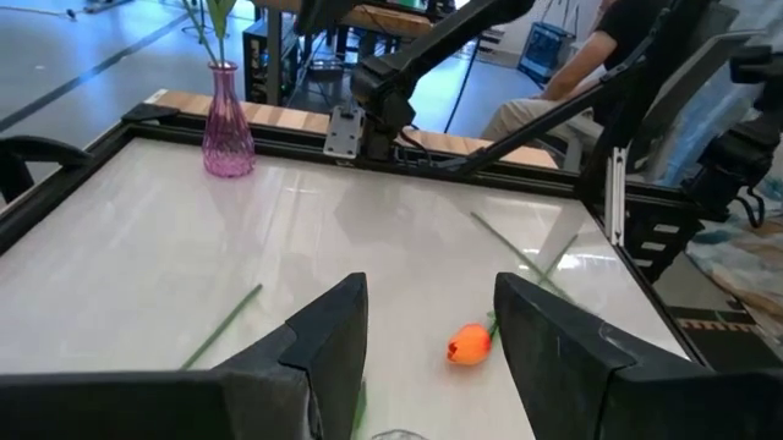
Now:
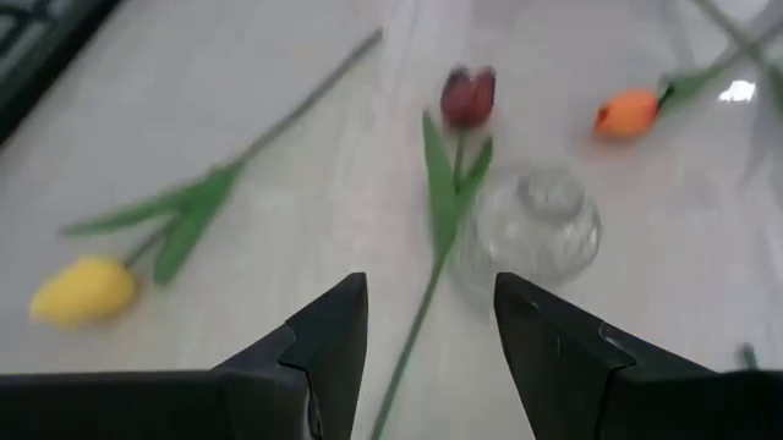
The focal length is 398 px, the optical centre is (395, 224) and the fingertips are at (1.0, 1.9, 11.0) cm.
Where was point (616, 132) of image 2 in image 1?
[464, 361]
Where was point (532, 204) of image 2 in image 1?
out of view
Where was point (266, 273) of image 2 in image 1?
out of view
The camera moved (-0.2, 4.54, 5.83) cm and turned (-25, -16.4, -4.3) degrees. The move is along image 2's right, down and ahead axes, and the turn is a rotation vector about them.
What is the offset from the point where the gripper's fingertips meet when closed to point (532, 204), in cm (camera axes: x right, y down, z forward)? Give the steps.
Match in image 1: out of view, so can't triangulate
Estimated depth ≈ 16.7 cm
Right of the camera = (x - centre x) * depth / focal length = (532 - 395) * 16.7 / 398 = 5.7 cm
Down from the camera = (y - centre y) * depth / focal length = (204 - 224) * 16.7 / 398 = -0.8 cm
Offset = (right, down, depth) - fingertips = (5.7, -0.8, 16.7) - (1.0, 1.9, 11.0) = (4.7, -2.7, 5.7) cm
Between the fingers? no
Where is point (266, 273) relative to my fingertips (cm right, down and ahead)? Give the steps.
Match in image 1: out of view, so can't triangulate
Estimated depth ≈ 25.8 cm
Right of the camera = (x - centre x) * depth / focal length = (266 - 395) * 25.8 / 398 = -8.4 cm
Down from the camera = (y - centre y) * depth / focal length = (273 - 224) * 25.8 / 398 = 3.2 cm
Offset = (right, down, depth) - fingertips = (-8.4, 3.2, 25.8) - (1.0, 1.9, 11.0) = (-9.4, 1.3, 14.8) cm
Between the fingers? no
